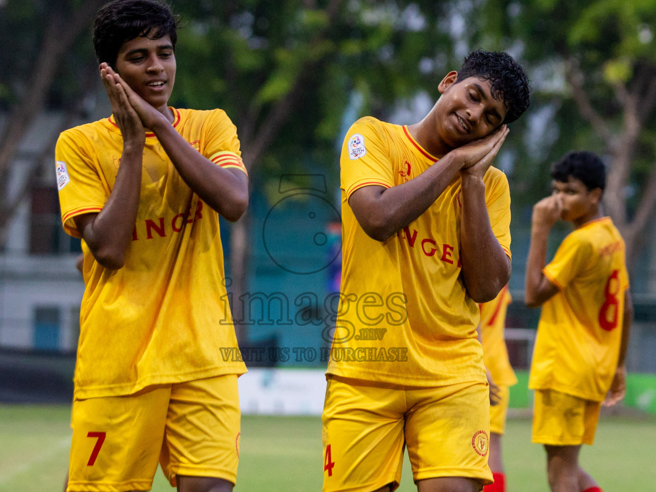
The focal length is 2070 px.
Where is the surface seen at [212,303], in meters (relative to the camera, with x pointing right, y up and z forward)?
(-0.39, -0.20, 7.07)

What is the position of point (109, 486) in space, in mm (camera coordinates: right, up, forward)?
(-731, -805, 6905)

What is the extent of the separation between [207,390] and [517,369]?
166 feet

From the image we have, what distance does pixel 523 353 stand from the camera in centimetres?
5829

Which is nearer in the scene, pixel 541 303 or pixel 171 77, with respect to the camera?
pixel 171 77

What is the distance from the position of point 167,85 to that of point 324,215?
58.0 m

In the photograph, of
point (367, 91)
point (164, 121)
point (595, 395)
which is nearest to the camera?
point (164, 121)

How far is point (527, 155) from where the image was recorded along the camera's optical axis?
51.4 meters

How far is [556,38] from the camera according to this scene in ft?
159

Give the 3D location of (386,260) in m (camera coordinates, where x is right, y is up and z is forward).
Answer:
(0.21, -0.05, 7.29)

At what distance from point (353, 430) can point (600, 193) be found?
4.18 meters

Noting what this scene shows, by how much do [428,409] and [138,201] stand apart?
4.11 feet

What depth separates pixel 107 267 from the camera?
272 inches

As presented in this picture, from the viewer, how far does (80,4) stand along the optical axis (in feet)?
174

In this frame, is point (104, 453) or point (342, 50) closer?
point (104, 453)

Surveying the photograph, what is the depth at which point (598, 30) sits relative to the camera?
4638 cm

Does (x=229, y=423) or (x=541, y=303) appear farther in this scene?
(x=541, y=303)

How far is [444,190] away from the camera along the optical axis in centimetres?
731

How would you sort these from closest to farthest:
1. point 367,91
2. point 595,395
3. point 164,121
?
1. point 164,121
2. point 595,395
3. point 367,91

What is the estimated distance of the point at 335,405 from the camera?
24.1 feet

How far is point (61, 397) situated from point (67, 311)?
64.6 feet

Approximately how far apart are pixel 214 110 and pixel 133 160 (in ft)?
2.54

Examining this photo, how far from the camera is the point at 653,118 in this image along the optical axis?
166 ft
